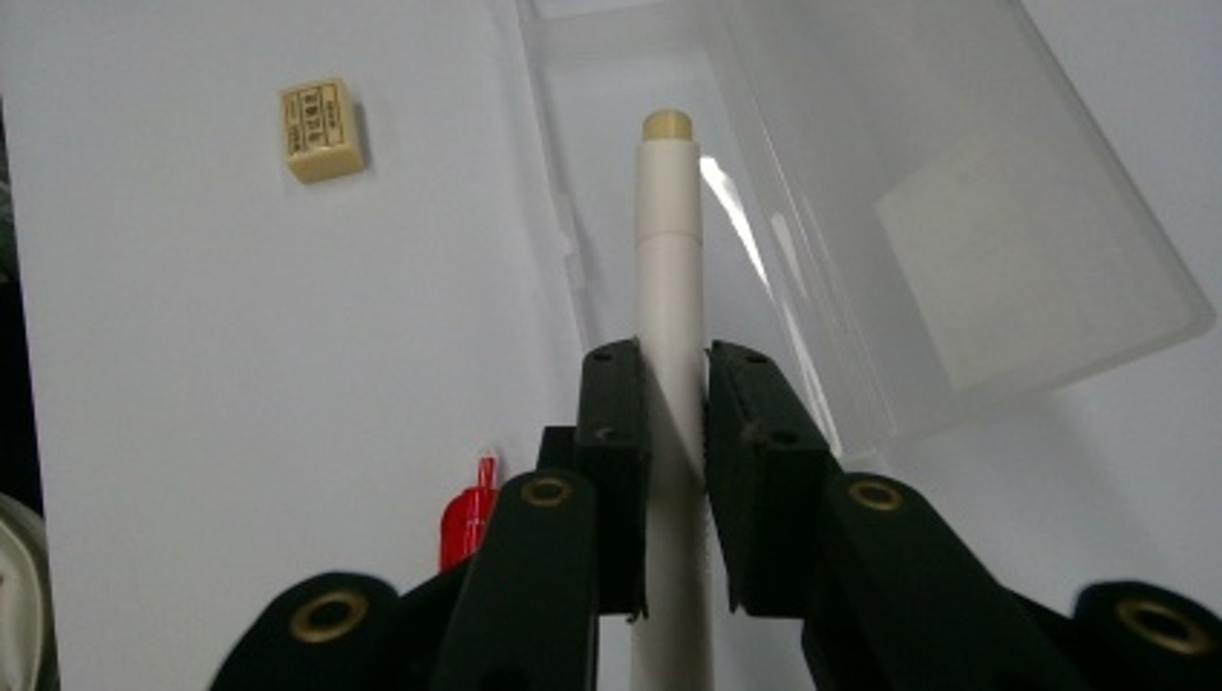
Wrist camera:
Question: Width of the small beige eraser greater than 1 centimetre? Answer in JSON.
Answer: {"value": true}

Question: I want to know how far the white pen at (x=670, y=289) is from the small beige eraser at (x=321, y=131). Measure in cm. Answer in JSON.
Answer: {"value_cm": 17.1}

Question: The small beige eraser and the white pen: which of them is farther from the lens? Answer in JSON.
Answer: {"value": "small beige eraser"}

